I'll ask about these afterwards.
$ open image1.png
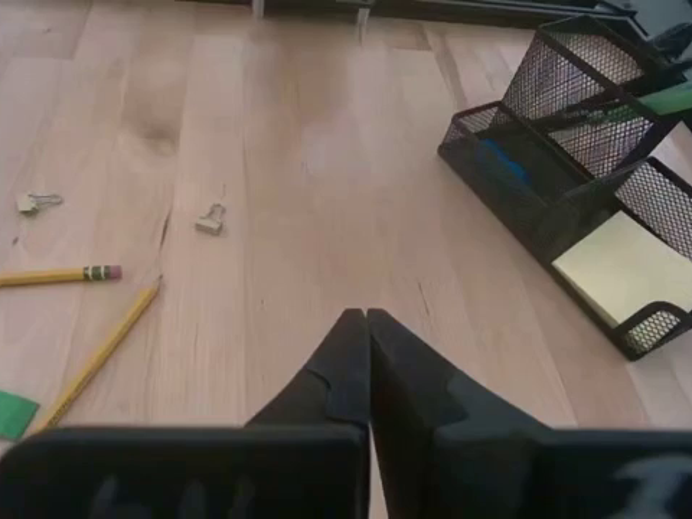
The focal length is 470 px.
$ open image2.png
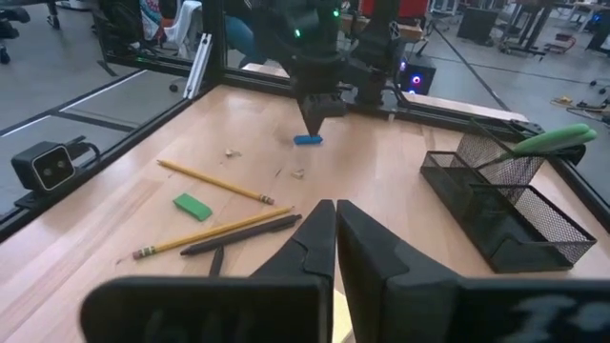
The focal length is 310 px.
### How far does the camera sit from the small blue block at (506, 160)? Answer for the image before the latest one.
14.5 inches

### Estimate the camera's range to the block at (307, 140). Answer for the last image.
21.5 inches

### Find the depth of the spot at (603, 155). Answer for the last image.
103.4 inches

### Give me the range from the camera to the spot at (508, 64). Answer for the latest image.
172.1 inches

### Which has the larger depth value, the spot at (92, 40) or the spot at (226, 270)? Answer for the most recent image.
The spot at (92, 40)

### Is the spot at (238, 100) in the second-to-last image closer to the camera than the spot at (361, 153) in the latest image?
Yes

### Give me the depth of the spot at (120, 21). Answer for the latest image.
27.4 inches

